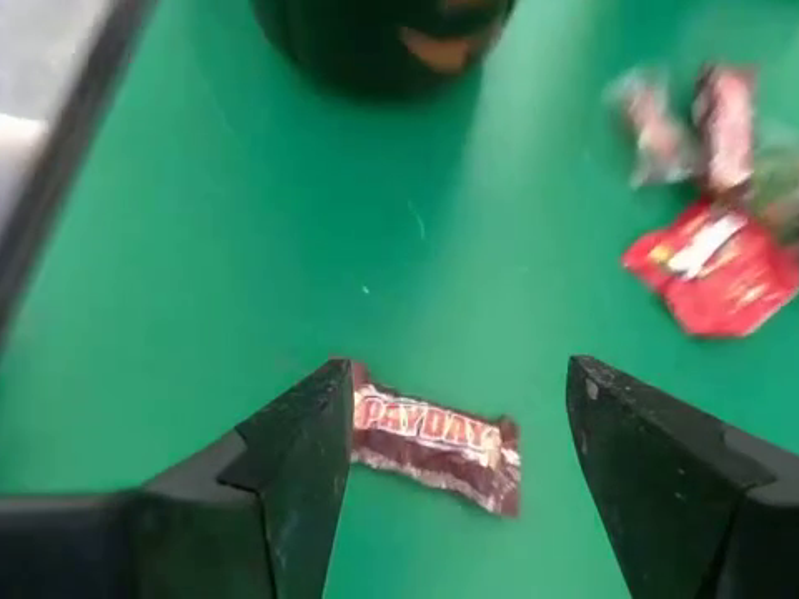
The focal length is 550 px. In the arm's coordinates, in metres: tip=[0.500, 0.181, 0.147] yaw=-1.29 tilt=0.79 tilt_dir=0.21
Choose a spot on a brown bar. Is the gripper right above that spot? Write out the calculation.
Brown bar: at (433, 448)
Spot straight below the gripper: (404, 470)
Error right in the picture ≈ 0.013 m
Error up in the picture ≈ 0.009 m
Picture right, in the arm's axes = (cos(yaw), sin(yaw)) = (cos(-1.29), sin(-1.29)) = (0.277, -0.961)
Picture up, in the arm's axes = (-sin(yaw), cos(yaw)) = (0.961, 0.277)
Move = error right * picture right + error up * picture up = 0.013 * (0.277, -0.961) + 0.009 * (0.961, 0.277) = (0.012, -0.010) m
Goal = tip + move = (0.500, 0.181) + (0.012, -0.010) = (0.512, 0.171) m
Length of the move = sqrt(0.012^2 + (-0.010)^2) = 0.016 m
Lined up (within 0.02 m)? 0.016 < 0.02, so yes
